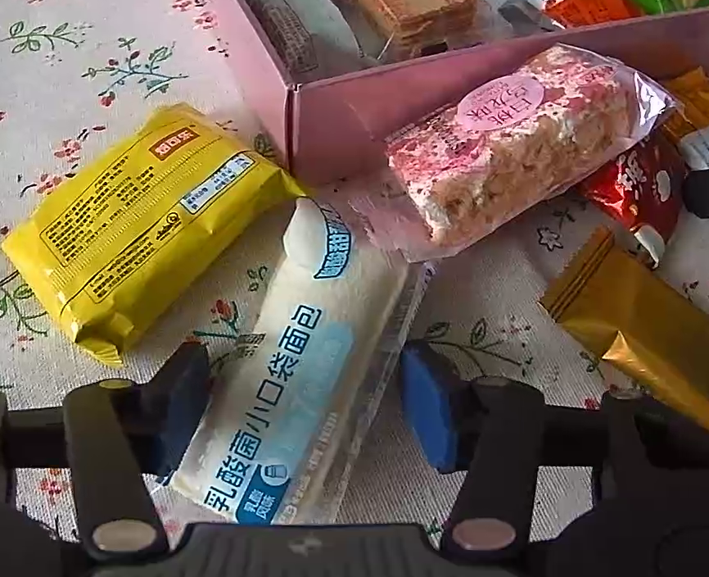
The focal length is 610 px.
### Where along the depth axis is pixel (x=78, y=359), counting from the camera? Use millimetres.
Estimated at 127 millimetres.

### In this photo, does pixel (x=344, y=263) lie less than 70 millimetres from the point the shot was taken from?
No.

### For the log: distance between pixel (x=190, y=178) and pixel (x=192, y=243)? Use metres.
roughly 0.016 metres

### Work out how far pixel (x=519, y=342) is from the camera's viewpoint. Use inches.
That's 5.4 inches.

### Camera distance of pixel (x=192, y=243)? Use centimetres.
12.4 centimetres from the camera.

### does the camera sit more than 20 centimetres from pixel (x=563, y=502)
No.

